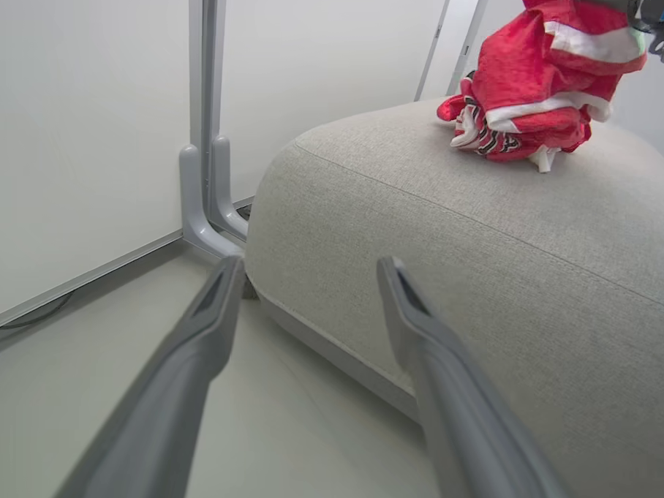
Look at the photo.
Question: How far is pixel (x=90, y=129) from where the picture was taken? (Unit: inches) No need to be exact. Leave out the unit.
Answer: 18

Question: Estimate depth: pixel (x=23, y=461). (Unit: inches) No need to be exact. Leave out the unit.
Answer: 15

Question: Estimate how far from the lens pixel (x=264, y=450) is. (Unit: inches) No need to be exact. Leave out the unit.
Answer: 18

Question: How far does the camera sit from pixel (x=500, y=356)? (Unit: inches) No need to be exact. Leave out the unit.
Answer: 13

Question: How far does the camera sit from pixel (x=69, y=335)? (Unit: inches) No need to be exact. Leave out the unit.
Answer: 21

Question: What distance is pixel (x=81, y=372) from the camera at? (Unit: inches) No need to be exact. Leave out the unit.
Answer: 19

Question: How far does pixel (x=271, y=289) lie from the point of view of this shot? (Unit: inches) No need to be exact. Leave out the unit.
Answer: 20

